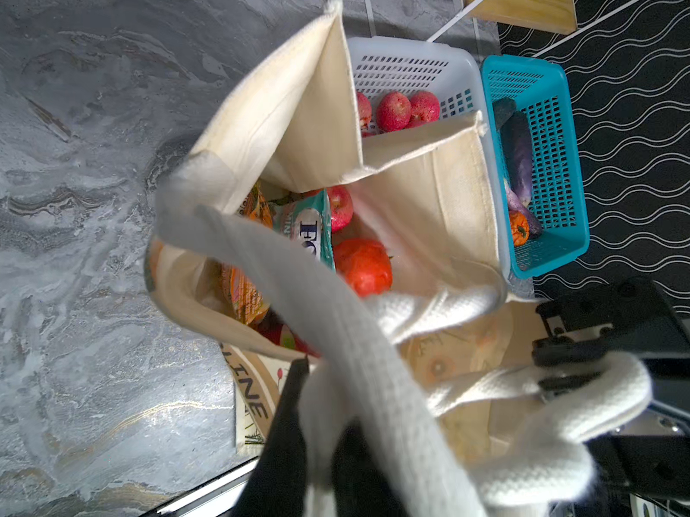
Relative to the camera, is the point at (135, 294) nearer than the point at (349, 453)? Return a boolean.
False

Need to know the nearer one: the point at (15, 287) or the point at (574, 172).
The point at (15, 287)

Judge whether the point at (70, 252) lies more than 70 centimeters away from the camera. Return a boolean.
False

